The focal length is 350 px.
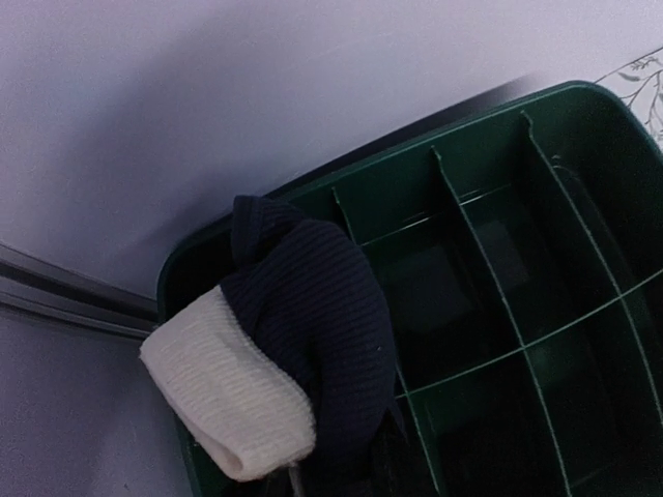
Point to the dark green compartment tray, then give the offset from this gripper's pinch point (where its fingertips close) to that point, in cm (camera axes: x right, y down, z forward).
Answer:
[440, 155], offset (6.4, -10.2, 9.7)

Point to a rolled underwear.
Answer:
(310, 331)

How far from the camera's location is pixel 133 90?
12.2cm

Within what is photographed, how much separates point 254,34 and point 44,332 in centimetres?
21.6

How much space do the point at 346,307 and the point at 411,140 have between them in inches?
4.90

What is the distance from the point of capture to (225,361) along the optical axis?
0.280 feet

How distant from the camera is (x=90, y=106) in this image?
11.7 centimetres

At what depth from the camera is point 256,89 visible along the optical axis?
151 millimetres

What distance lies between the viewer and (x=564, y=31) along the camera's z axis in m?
0.185

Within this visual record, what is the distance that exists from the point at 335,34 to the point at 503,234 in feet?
0.567

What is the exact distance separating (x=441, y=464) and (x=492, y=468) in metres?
0.034

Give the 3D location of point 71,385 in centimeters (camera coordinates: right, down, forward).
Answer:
(-16.9, 9.4, 17.7)

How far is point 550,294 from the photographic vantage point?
0.204m

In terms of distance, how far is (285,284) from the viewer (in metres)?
0.092

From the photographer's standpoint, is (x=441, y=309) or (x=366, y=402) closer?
(x=366, y=402)

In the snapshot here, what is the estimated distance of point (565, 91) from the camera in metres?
0.159

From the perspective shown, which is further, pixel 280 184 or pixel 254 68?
pixel 280 184

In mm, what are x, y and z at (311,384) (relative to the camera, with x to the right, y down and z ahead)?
(-4, 36, 85)

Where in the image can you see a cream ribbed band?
[223,388]

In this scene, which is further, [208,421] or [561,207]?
[561,207]
